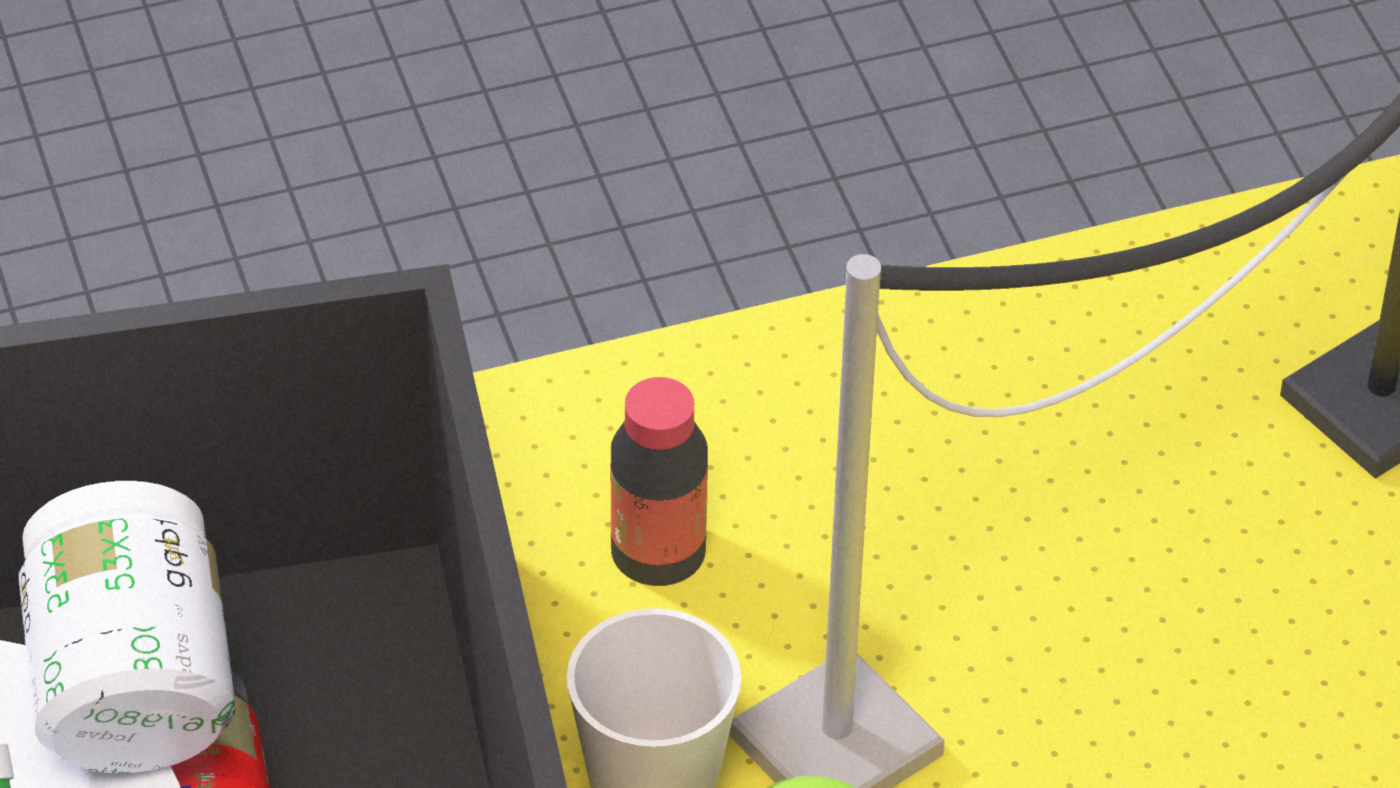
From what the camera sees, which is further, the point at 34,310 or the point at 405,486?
the point at 34,310

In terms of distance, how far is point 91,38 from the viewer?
132.94 inches

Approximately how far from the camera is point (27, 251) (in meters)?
3.233

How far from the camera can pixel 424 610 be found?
6.510 feet

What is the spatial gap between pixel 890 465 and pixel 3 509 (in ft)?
1.309

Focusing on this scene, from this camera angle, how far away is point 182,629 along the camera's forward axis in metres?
1.758

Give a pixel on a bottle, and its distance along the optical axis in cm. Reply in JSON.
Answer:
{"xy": [658, 485], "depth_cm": 194.7}

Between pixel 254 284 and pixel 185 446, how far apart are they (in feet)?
4.248

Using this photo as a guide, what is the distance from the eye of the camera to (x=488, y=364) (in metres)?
3.167

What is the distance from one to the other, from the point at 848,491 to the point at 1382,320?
0.338 meters

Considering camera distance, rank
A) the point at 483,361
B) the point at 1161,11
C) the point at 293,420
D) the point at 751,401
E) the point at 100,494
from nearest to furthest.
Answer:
1. the point at 100,494
2. the point at 293,420
3. the point at 751,401
4. the point at 483,361
5. the point at 1161,11

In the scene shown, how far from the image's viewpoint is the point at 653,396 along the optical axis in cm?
194.1

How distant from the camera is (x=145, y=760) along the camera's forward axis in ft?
5.874

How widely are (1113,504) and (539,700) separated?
0.387 meters

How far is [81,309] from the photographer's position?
3197 mm

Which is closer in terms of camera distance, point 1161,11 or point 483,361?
point 483,361

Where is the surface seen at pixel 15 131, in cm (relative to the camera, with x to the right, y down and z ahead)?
(-49.9, -19.1, 331.2)

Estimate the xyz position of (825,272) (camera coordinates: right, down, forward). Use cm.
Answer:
(8.9, -8.6, 322.9)
